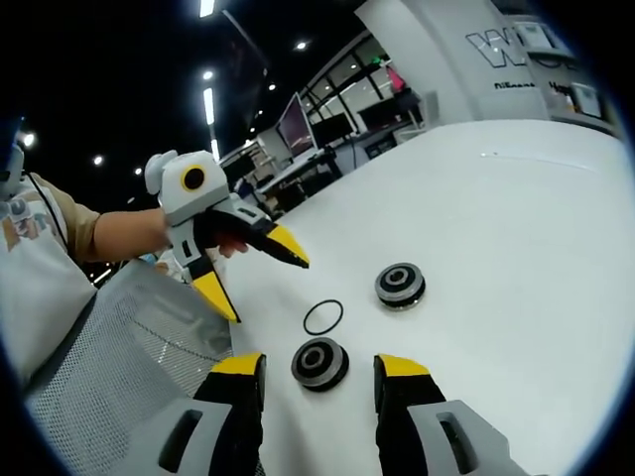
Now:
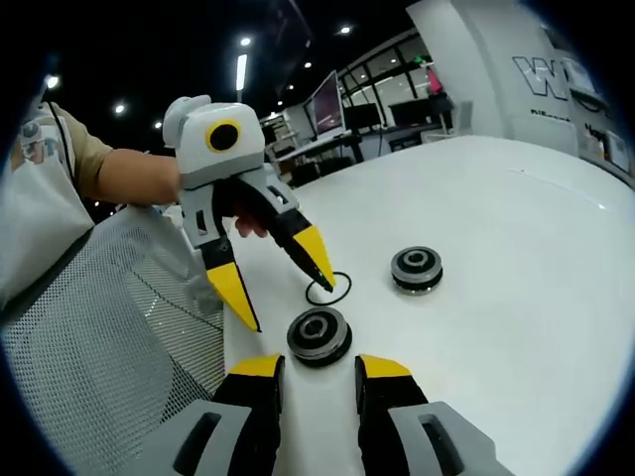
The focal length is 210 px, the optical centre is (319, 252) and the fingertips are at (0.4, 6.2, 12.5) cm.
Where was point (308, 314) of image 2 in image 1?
[306, 346]
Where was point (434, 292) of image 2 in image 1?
[420, 303]
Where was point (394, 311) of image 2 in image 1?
[385, 329]
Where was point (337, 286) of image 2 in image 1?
[331, 313]
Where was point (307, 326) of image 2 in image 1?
[306, 358]
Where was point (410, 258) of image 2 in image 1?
[391, 277]
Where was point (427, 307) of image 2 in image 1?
[416, 319]
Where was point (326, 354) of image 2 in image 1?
[327, 379]
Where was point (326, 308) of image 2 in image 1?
[322, 338]
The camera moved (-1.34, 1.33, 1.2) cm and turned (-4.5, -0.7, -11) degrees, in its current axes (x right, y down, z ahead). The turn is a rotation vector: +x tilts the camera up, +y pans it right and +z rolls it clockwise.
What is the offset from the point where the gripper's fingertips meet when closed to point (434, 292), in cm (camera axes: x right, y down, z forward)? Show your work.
Match in image 1: (420, 303)
Lens distortion: too large to triangulate
Estimated depth: about 14.4 cm
Right of the camera: about 8.9 cm
Down from the camera: about 3.1 cm
Offset = (right, down, depth) - fingertips = (8.9, 3.1, 14.4) - (0.4, 6.2, 12.5) = (8.5, -3.1, 1.9) cm
Would the fingertips close on that exact spot? no
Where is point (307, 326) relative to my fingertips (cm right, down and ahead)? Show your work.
Match in image 1: (306, 358)
Lens distortion: too large to triangulate
Estimated depth: about 13.5 cm
Right of the camera: about -0.9 cm
Down from the camera: about 5.0 cm
Offset = (right, down, depth) - fingertips = (-0.9, 5.0, 13.5) - (0.4, 6.2, 12.5) = (-1.3, -1.2, 1.0) cm
Would the fingertips close on that exact spot? maybe
